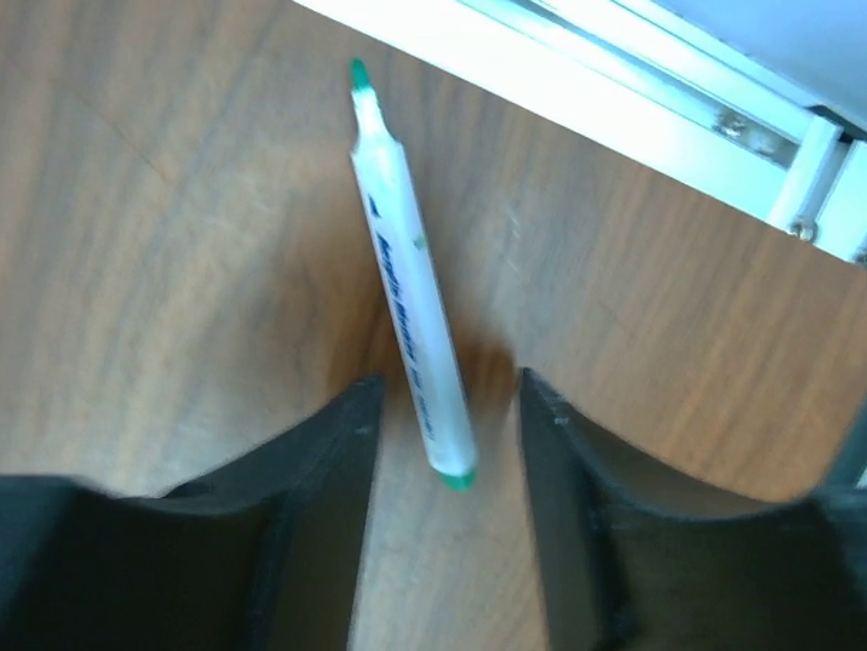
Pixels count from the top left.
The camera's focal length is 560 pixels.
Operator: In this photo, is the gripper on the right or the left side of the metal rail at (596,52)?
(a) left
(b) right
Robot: (a) left
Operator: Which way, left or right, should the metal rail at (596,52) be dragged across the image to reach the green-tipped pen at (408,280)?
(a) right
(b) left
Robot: (b) left
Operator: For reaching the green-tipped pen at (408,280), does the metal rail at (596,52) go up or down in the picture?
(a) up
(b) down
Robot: (b) down
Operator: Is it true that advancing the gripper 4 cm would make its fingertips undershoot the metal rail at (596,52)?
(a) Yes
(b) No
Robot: (a) Yes
